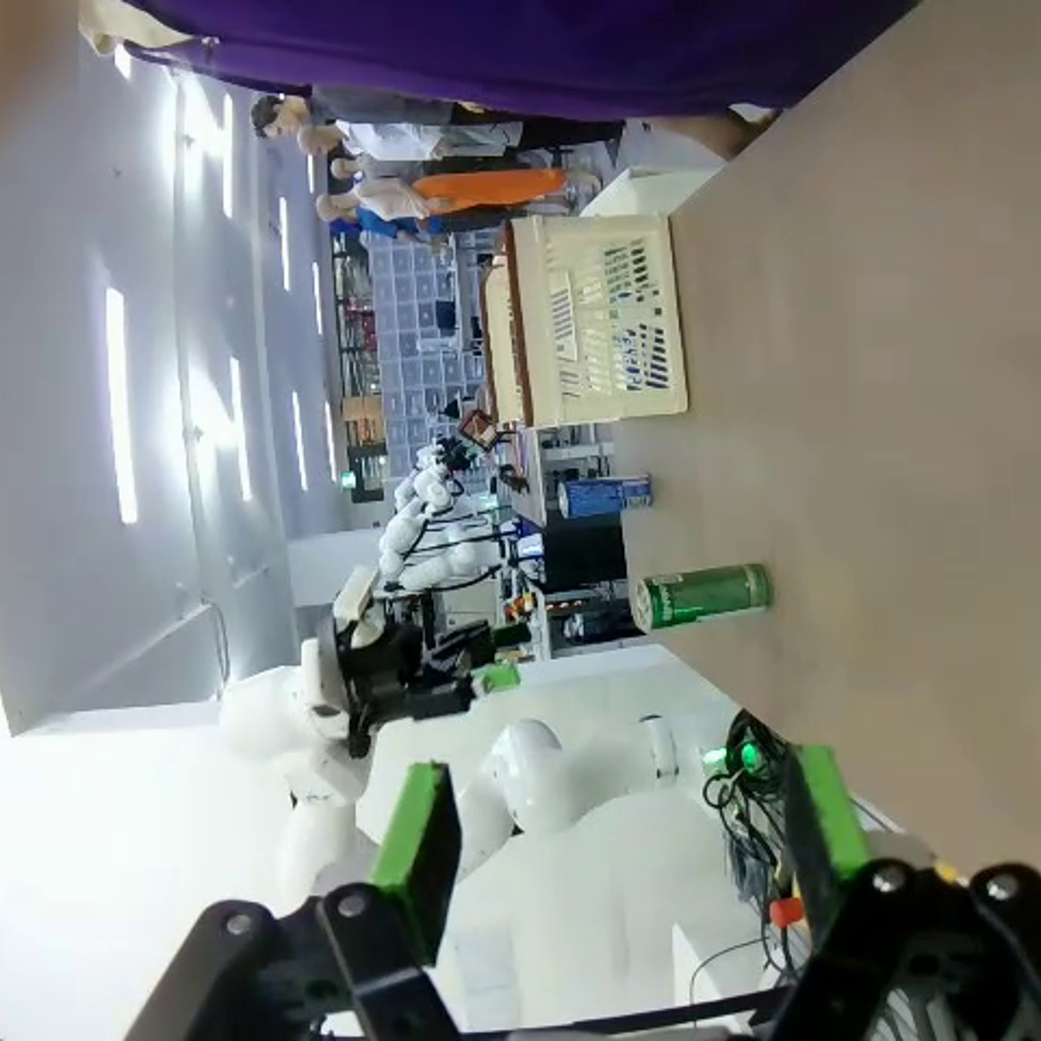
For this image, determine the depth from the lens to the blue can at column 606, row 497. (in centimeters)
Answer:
105cm
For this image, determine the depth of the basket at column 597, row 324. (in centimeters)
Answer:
86cm
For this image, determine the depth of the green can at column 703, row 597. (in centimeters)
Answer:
70cm
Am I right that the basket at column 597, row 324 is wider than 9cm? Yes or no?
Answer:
yes
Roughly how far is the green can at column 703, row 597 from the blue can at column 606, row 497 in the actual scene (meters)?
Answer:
0.37m
